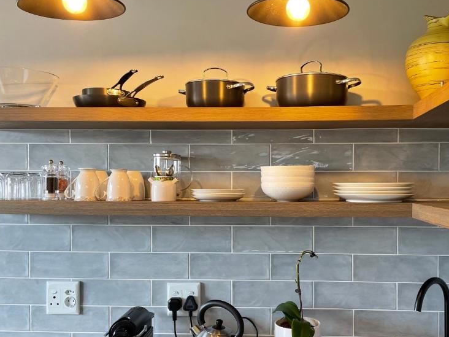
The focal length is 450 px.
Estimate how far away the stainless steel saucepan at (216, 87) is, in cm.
152.6
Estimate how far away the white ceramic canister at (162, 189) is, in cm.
158.2
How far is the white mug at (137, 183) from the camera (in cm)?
168.8
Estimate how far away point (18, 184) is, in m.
1.65
